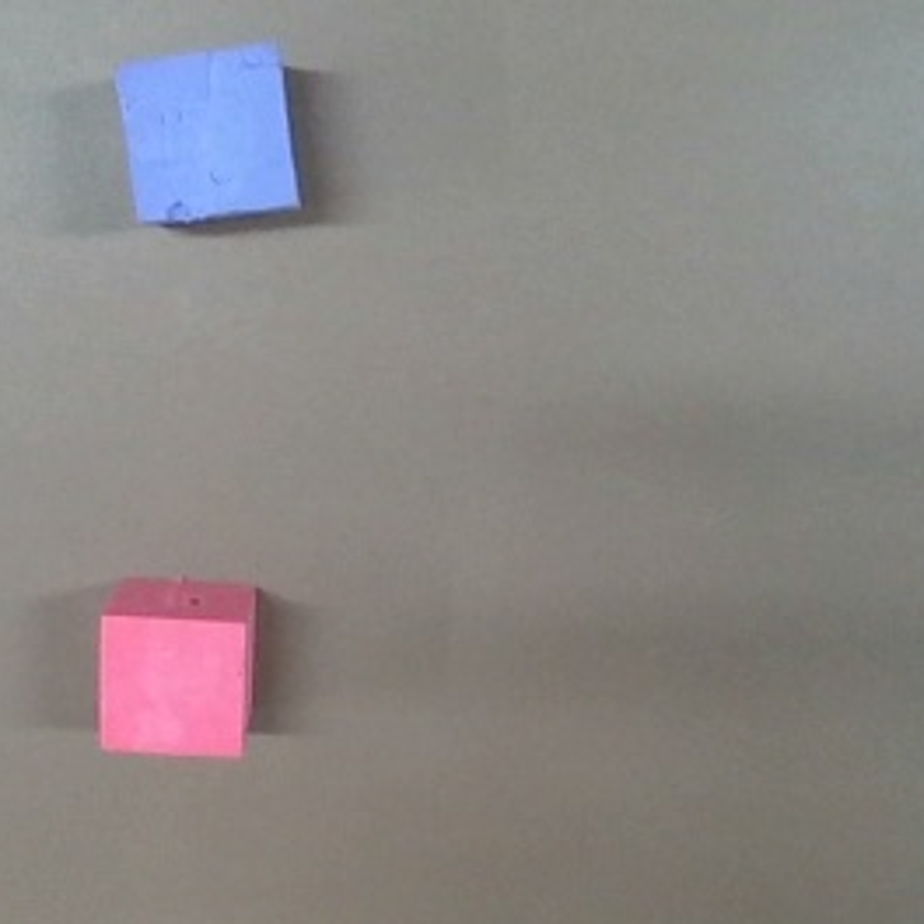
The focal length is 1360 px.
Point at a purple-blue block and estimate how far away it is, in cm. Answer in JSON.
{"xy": [204, 113], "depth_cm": 50.6}
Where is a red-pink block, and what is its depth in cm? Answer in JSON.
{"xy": [173, 638], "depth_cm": 55.5}
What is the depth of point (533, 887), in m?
0.642
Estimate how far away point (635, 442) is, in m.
0.593
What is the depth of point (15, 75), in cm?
55.8
